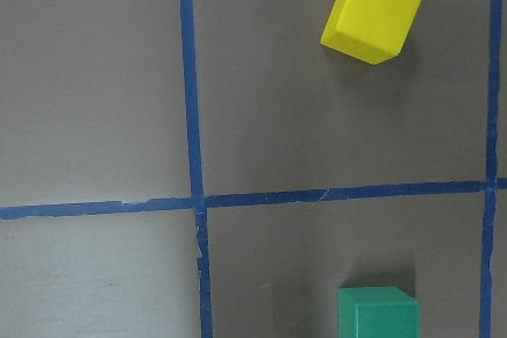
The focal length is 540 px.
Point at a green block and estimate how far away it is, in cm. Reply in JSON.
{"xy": [380, 324], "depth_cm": 41.0}
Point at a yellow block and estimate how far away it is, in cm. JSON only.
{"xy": [372, 11], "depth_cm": 37.7}
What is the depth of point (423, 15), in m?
0.426
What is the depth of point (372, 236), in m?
0.451
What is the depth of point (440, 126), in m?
0.439
